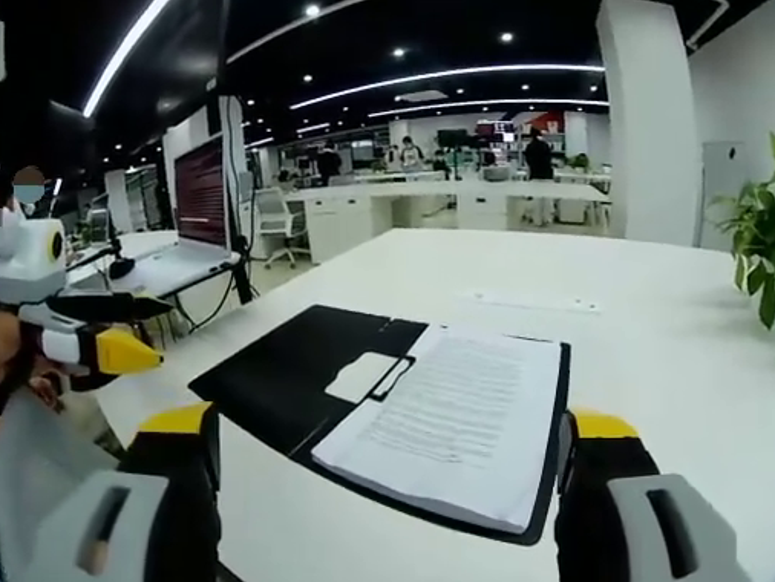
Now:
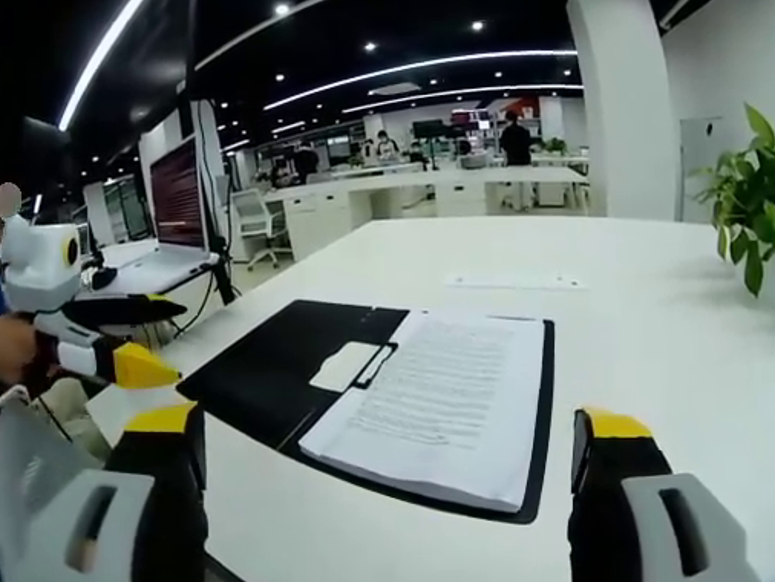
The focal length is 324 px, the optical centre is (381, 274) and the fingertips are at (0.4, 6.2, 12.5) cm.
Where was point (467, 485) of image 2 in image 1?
[476, 505]
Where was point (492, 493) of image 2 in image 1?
[499, 514]
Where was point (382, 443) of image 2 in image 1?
[394, 457]
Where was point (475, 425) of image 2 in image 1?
[487, 445]
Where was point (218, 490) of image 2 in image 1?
[231, 492]
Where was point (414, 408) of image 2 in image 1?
[428, 424]
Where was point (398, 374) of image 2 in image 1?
[414, 389]
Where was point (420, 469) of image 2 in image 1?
[430, 486]
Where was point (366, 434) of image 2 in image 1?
[379, 447]
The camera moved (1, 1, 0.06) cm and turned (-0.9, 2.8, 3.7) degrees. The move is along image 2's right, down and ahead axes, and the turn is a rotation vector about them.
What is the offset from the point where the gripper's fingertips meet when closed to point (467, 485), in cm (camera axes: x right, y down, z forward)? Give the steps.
Same point in image 1: (476, 505)
Lens distortion: too large to triangulate
Depth ≈ 21.4 cm
Right of the camera ≈ 6.9 cm
Down from the camera ≈ 17.0 cm
From the fingertips = (right, down, depth) - fingertips = (6.9, 17.0, 21.4) - (0.4, 6.2, 12.5) = (6.5, 10.8, 8.9) cm
Between the fingers? no
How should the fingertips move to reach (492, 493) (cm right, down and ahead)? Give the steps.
Same point in image 1: (499, 514)
Lens distortion: too large to triangulate
Depth ≈ 20.2 cm
Right of the camera ≈ 8.7 cm
Down from the camera ≈ 17.3 cm
From the fingertips = (right, down, depth) - fingertips = (8.7, 17.3, 20.2) - (0.4, 6.2, 12.5) = (8.3, 11.1, 7.7) cm
Between the fingers? no
